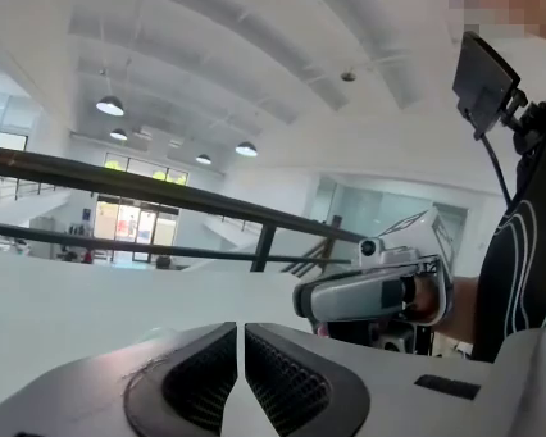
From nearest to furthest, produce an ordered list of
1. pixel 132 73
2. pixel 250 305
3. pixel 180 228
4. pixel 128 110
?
pixel 250 305
pixel 132 73
pixel 128 110
pixel 180 228

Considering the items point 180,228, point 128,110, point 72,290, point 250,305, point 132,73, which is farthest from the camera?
point 180,228

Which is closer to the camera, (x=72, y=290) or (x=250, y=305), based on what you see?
(x=72, y=290)

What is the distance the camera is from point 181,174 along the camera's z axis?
243.12 inches

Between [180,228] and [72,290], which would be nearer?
[72,290]

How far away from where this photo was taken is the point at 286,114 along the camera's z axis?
472.7 cm

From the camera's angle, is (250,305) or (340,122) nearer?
(250,305)

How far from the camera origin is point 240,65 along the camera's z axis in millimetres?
3158

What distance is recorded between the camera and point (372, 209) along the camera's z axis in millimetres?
4997

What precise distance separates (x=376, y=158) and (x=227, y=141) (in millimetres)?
4721

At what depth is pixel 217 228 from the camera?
22.652ft

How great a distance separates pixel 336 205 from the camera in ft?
18.372

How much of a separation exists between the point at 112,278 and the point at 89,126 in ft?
23.129

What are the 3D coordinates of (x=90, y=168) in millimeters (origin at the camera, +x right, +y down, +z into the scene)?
(-486, -146, 379)

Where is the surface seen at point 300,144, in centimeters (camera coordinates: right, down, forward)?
(72.2, -187.0, 480.8)

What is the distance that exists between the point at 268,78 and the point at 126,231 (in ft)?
21.394

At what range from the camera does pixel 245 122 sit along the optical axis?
5.382 meters

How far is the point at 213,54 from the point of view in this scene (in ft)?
9.380

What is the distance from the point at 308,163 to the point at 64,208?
287.78 inches

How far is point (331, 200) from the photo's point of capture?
5.575 meters

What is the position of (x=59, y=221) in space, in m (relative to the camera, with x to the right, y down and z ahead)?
(-6.492, -0.016, 3.819)

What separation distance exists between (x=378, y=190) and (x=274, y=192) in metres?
2.738

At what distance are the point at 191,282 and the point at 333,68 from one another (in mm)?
3758
